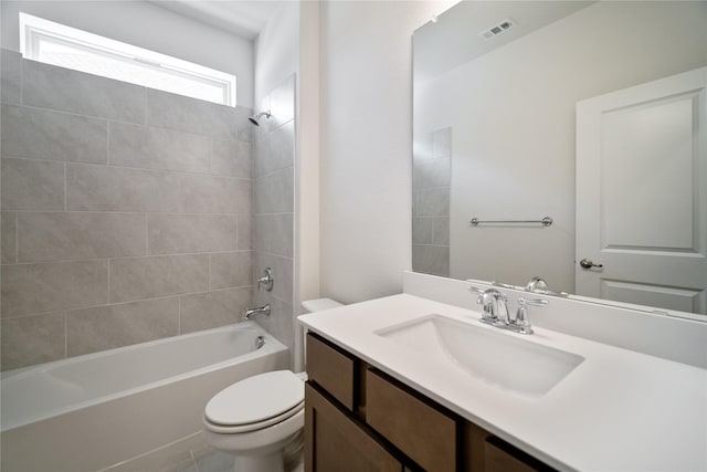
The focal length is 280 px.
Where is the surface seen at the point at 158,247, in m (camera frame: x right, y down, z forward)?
(-1.42, 0.08, 2.03)

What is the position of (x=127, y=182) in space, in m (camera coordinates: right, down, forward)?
(-1.56, -0.37, 1.92)

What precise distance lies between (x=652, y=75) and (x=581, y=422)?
32.4 inches

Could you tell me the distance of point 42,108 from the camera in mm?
1689

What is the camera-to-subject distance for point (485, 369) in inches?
31.7

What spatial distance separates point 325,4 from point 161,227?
1.88m

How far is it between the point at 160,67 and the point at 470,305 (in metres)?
2.71

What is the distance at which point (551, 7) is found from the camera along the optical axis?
0.85 m

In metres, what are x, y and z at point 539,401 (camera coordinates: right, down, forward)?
(0.32, 0.28, 0.48)

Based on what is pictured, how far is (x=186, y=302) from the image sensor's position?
2.12m

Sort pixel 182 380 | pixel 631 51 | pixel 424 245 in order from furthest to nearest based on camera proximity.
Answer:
pixel 182 380 > pixel 424 245 > pixel 631 51

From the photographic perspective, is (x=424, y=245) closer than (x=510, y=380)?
No

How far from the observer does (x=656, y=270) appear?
2.25ft

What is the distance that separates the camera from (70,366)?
66.8 inches

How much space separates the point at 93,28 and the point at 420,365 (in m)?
2.79

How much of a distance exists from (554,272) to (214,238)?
2.23 m

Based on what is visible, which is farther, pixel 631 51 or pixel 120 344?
pixel 120 344

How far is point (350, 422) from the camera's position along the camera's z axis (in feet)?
2.31

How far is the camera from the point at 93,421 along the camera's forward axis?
131 cm

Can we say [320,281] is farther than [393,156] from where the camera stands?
Yes

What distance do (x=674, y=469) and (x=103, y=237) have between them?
2572 mm

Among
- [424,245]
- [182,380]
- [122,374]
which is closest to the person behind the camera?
[424,245]

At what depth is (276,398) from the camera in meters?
1.24
